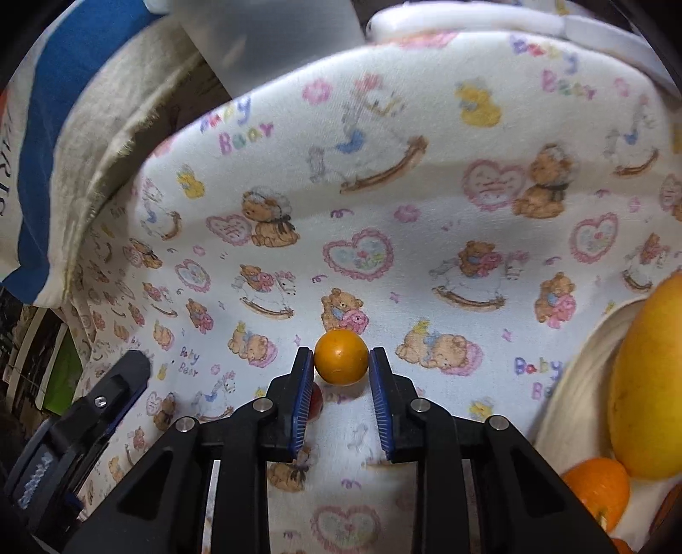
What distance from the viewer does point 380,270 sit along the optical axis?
135mm

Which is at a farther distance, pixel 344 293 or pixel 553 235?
pixel 344 293

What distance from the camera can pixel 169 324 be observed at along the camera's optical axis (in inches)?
8.95

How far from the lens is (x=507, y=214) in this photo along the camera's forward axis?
0.10m

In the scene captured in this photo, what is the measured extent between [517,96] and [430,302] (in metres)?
0.11

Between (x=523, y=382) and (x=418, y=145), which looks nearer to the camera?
(x=418, y=145)

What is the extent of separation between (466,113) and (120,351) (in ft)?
1.49

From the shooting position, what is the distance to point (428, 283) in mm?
135

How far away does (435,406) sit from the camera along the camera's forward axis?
7.4 cm

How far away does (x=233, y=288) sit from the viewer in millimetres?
176

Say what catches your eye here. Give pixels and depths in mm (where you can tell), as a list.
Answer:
- small red fruit (316, 403)
- teddy-bear print cloth (383, 204): 106 mm
- orange citrus fruit (597, 489)
- small round orange fruit (341, 357): 119 mm
- white plate (567, 383)
- big yellow mango (643, 383)

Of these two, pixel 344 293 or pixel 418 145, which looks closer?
pixel 418 145

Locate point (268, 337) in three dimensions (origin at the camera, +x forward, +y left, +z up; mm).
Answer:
(183, 53, -36)

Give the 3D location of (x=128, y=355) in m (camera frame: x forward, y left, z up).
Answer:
(0.101, 0.112, -0.036)

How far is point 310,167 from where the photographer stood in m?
0.10

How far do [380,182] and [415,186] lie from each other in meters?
0.01

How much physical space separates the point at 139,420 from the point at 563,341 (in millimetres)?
345

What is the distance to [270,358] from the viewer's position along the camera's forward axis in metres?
0.17
